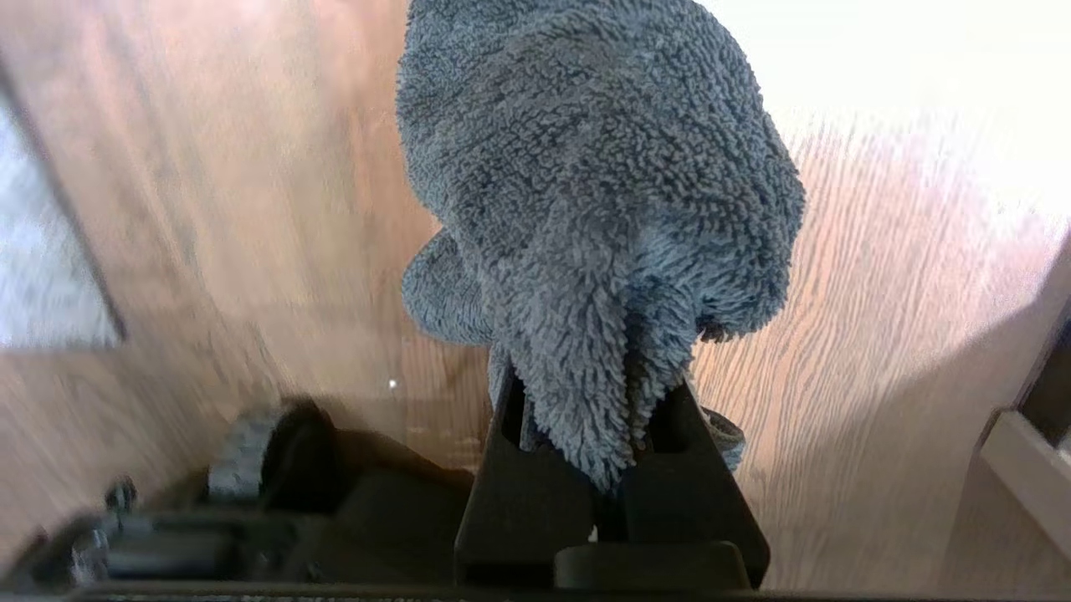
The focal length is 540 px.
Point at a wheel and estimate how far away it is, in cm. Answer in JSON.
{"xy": [273, 471], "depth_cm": 49.9}
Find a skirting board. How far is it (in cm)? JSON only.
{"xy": [1027, 462], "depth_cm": 49.5}
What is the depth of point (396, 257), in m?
0.497
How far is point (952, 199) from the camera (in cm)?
44.0
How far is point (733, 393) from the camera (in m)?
0.544
